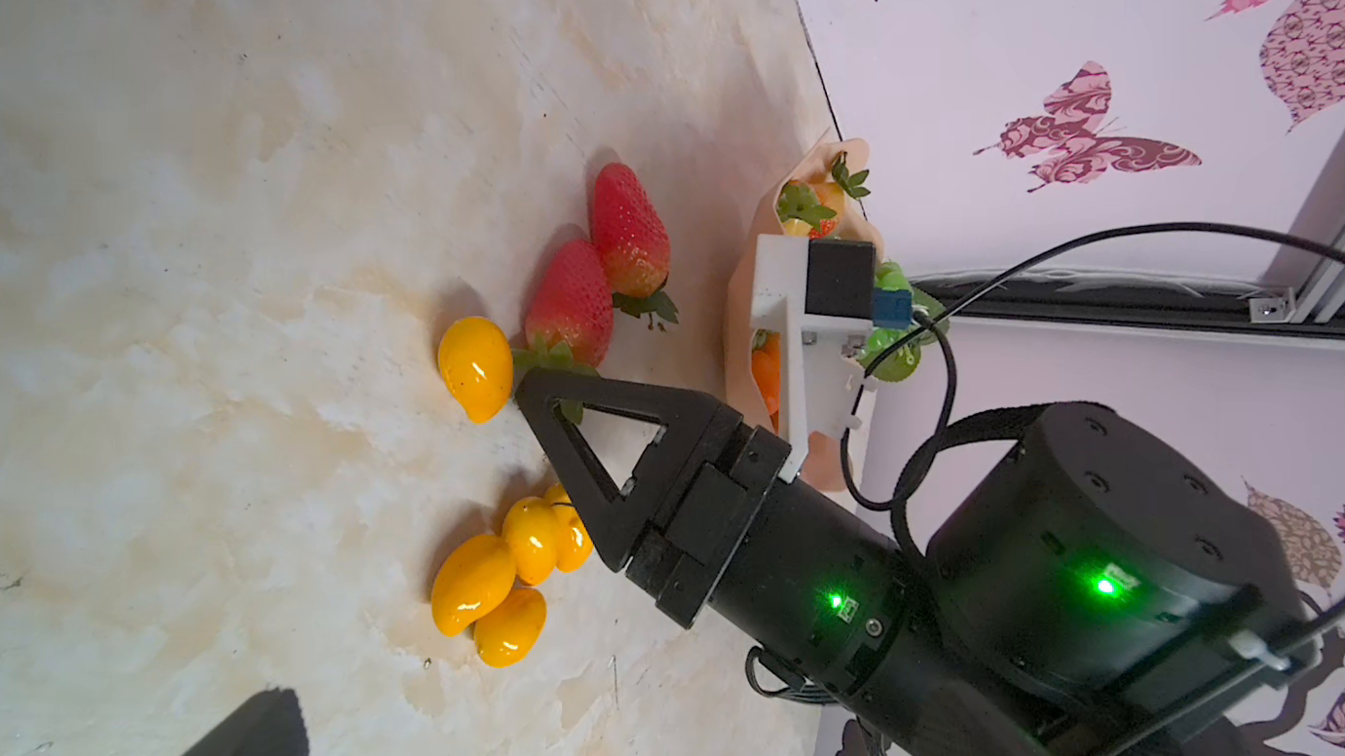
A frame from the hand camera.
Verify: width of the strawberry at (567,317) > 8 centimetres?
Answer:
No
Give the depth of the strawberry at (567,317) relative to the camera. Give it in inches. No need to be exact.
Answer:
11
